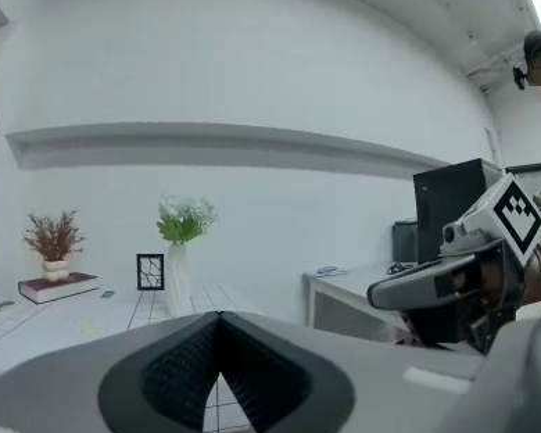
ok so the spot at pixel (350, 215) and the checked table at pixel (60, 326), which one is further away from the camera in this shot spot at pixel (350, 215)
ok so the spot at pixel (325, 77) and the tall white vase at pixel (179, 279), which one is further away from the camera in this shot spot at pixel (325, 77)
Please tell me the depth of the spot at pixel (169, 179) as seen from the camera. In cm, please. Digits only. 94.7
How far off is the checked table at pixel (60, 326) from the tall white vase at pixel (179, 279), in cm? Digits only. 40.8
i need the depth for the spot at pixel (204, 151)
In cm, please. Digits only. 103.0
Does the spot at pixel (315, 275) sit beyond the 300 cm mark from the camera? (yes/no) no
